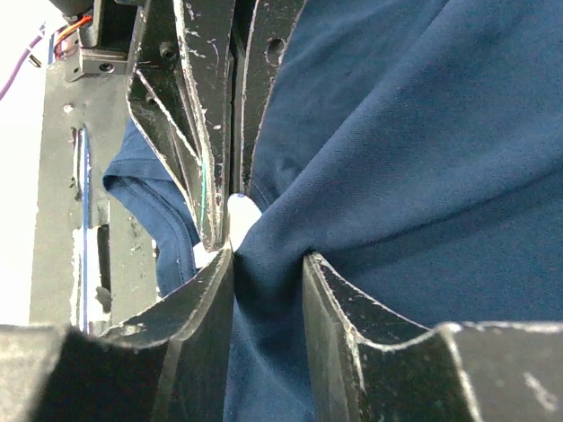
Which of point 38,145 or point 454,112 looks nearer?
point 454,112

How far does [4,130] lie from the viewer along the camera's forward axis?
14.89 inches

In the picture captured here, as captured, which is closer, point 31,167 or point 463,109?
point 463,109

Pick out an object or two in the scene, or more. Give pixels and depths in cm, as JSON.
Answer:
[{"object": "brooch", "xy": [241, 215], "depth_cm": 14.9}]

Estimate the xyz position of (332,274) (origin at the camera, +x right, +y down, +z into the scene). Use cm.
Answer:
(1.5, 1.8, 11.3)

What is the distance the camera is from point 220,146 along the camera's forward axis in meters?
0.14

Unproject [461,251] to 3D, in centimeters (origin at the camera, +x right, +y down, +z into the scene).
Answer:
(8.0, 1.8, 17.4)

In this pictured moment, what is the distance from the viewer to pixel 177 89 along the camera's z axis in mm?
159

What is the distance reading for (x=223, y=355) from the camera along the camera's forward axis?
0.337ft

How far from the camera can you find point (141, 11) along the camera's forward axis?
138 mm

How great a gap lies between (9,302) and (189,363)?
0.978 feet

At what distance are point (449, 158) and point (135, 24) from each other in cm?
14.6

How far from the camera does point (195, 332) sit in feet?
0.23

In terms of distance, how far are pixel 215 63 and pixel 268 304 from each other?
90mm

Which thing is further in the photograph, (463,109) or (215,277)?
(463,109)

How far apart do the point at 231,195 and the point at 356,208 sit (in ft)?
0.18

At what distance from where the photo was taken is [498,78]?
0.19 metres

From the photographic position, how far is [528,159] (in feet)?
0.56
